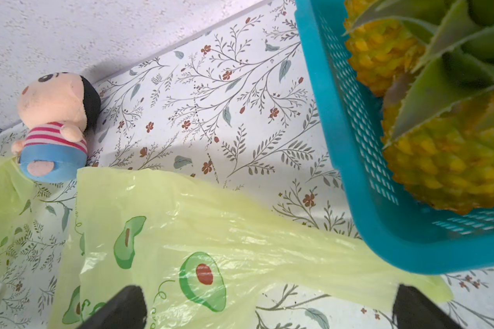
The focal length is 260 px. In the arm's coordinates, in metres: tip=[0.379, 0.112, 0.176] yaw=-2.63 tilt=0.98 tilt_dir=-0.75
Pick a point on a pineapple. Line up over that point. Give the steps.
Pineapple: pixel (483, 9)
Spot straight below the gripper: (349, 295)
Offset right in the image ≈ 0.084 m
Offset up in the image ≈ 0.085 m
Image right, in the arm's axes = (cos(yaw), sin(yaw)) = (cos(-2.63), sin(-2.63)) = (-0.872, -0.490)
Image up, in the arm's axes = (-sin(yaw), cos(yaw)) = (0.490, -0.872)
Move = offset right × image right + offset up × image up = 0.084 × (-0.872, -0.490) + 0.085 × (0.490, -0.872) = (-0.032, -0.115) m
Target = tip + move = (0.379, 0.112) + (-0.032, -0.115) = (0.347, -0.003) m
Length of the move = √((-0.032)² + (-0.115)²) = 0.119 m
Lined up before moving (within 0.02 m)? 0.119 ≥ 0.02, so no
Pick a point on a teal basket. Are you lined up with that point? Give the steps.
Teal basket: pixel (442, 245)
Spot straight below the gripper: (349, 295)
Offset right in the image ≈ 0.065 m
Offset up in the image ≈ 0.023 m
Image right, in the arm's axes = (cos(yaw), sin(yaw)) = (cos(-2.63), sin(-2.63)) = (-0.872, -0.490)
Image up, in the arm's axes = (-sin(yaw), cos(yaw)) = (0.490, -0.872)
Move = offset right × image right + offset up × image up = 0.065 × (-0.872, -0.490) + 0.023 × (0.490, -0.872) = (-0.045, -0.052) m
Target = tip + move = (0.379, 0.112) + (-0.045, -0.052) = (0.334, 0.060) m
Length of the move = √((-0.045)² + (-0.052)²) = 0.069 m
Lined up (within 0.02 m)? 0.069 ≥ 0.02, so no
